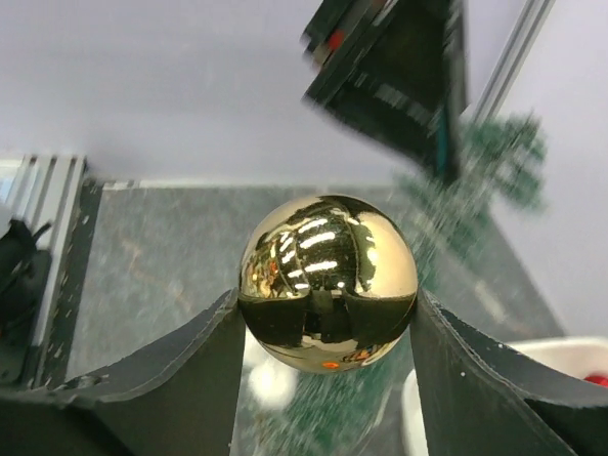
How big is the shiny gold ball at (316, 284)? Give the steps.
Real size ≈ 5.2 cm
Edges: (240, 284), (417, 284)
Size in pixels = 417 - 240 = 177 px
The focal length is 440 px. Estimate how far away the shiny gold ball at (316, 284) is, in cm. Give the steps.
Depth = focal length × real size / size in pixels = 440 × 5.2 / 177 = 12.9 cm
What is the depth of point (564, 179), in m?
0.696
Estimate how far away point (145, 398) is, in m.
0.066
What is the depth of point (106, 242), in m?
0.643
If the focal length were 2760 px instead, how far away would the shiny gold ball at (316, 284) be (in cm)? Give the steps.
Depth = focal length × real size / size in pixels = 2760 × 5.2 / 177 = 81.1 cm
